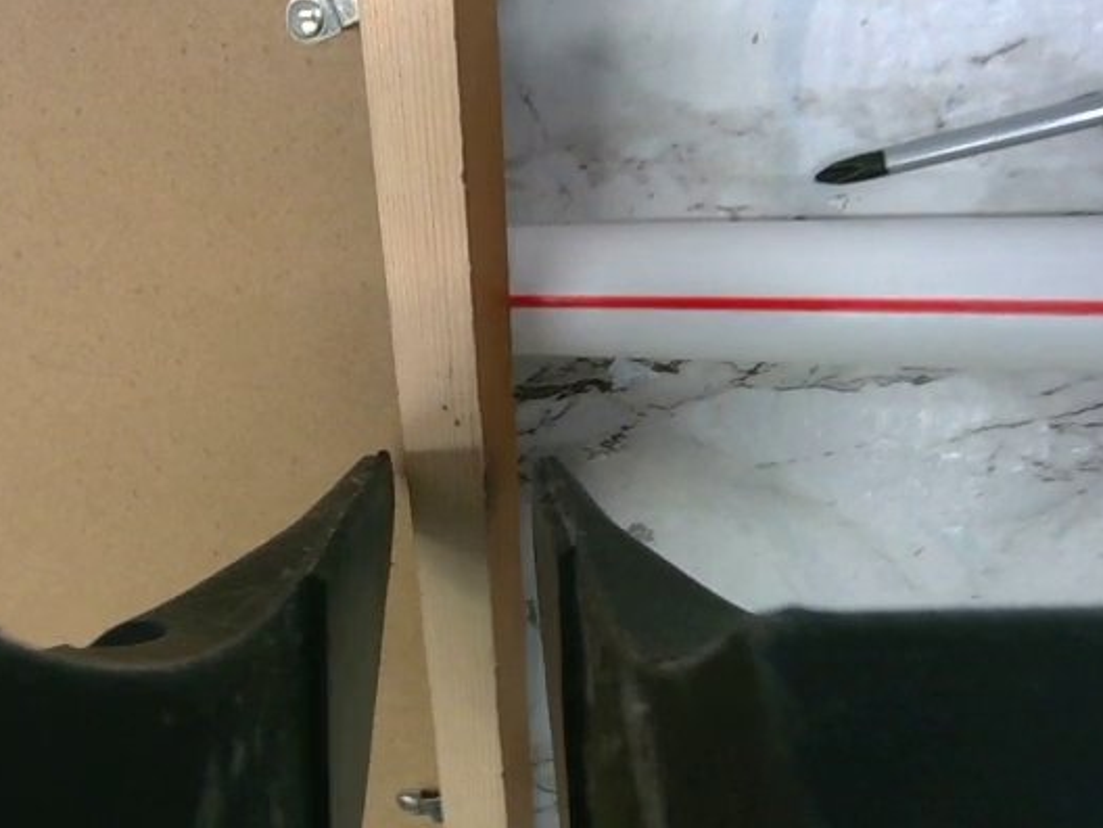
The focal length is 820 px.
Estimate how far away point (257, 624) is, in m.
0.07
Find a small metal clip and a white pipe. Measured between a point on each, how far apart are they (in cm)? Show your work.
Small metal clip: pixel (322, 11), depth ~ 16.1 cm
White pipe: pixel (949, 293), depth ~ 12.7 cm
Difference across the image ~ 12.0 cm
Depth difference = 16.1 - 12.7 = 3.4 cm
Straight-line distance = sqrt(difference across the image**2 + depth difference**2) = sqrt(12.0**2 + 3.4**2) = 12.5 cm
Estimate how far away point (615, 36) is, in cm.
15.6
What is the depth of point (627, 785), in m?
0.06
